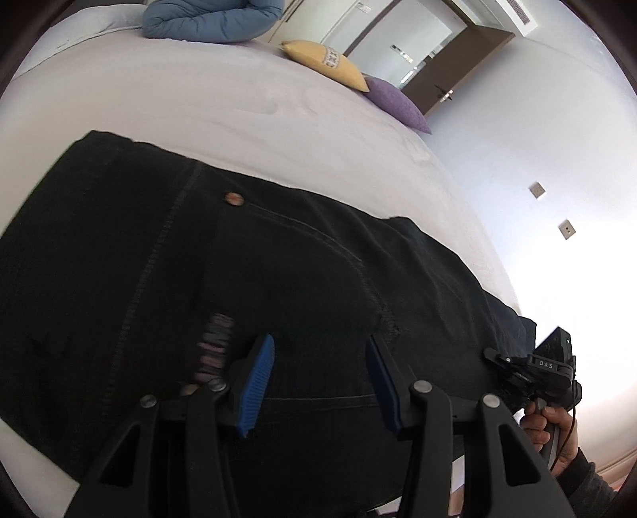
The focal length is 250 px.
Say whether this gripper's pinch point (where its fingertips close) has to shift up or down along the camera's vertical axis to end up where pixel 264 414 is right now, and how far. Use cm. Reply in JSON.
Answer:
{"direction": "down", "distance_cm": 3.5}

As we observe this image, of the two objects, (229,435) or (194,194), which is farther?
(194,194)

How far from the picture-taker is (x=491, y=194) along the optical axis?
4.342 ft

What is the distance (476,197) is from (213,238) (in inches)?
72.54

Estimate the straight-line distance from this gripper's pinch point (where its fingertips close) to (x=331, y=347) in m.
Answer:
0.019

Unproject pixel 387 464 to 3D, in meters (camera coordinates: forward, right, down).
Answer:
(0.112, 0.043, 0.118)

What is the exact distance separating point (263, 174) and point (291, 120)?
0.562 ft

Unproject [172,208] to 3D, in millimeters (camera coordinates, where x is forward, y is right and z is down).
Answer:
(124, -86, -38)

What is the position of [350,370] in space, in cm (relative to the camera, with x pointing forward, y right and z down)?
(14.2, 2.0, 6.1)

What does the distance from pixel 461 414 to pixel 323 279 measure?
0.115 m

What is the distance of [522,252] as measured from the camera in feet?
3.571

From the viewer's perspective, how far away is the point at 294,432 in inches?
4.13

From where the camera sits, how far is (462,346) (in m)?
0.225

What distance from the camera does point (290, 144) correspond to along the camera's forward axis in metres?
0.277

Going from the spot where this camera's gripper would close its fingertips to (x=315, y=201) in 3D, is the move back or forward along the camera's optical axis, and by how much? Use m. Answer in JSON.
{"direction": "forward", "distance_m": 0.072}

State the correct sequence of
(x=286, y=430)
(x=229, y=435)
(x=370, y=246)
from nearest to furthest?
1. (x=229, y=435)
2. (x=286, y=430)
3. (x=370, y=246)

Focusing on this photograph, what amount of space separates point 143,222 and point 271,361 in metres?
0.104

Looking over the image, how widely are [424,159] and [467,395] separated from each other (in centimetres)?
74.0

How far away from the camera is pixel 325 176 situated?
10.94 inches

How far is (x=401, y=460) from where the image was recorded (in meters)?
0.117

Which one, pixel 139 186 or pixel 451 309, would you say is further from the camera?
pixel 451 309

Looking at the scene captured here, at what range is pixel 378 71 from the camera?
7.376ft

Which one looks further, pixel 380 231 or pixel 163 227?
pixel 380 231

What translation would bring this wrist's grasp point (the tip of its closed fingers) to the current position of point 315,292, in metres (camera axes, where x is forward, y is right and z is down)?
(0.021, -0.001, -0.022)

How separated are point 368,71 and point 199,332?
133.86 inches

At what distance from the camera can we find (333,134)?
374 mm

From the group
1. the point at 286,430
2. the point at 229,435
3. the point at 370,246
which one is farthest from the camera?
the point at 370,246
